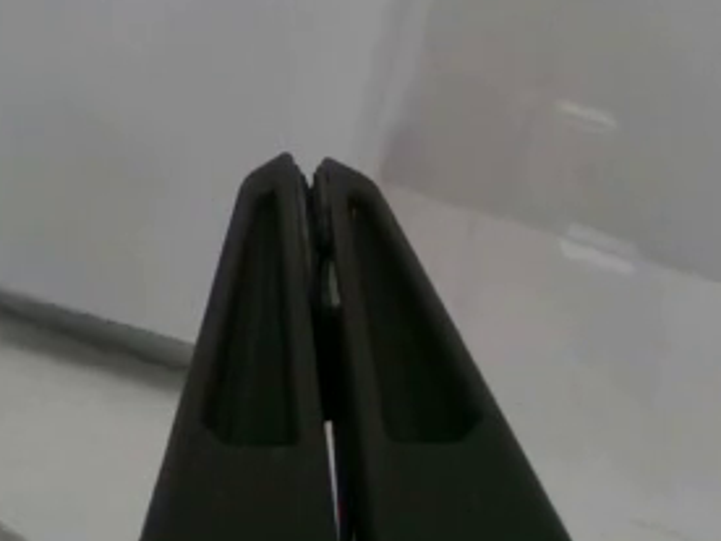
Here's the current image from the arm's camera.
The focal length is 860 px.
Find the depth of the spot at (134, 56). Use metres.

0.667

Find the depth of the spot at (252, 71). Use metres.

0.665

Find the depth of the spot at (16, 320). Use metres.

0.936

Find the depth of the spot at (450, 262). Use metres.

1.176

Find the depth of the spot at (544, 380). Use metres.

1.051

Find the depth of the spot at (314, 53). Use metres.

0.648

